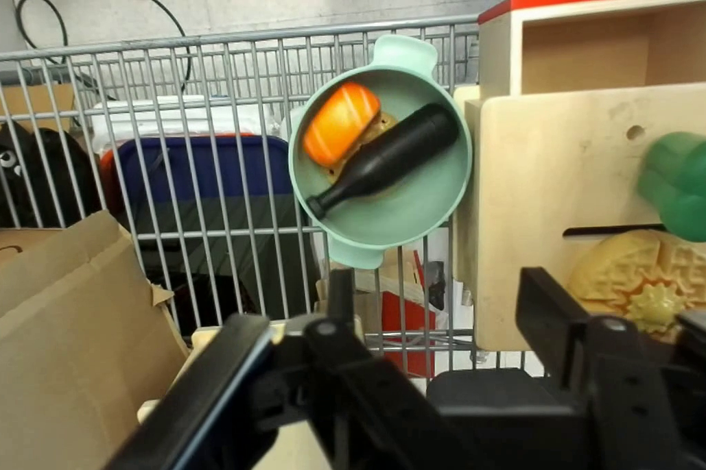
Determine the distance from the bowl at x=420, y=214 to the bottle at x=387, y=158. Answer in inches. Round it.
about 2 in
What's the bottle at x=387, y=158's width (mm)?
about 32 mm
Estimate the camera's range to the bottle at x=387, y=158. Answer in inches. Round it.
about 13 in
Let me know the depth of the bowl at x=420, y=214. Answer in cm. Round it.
about 36 cm
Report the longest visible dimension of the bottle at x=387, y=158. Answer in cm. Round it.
about 11 cm
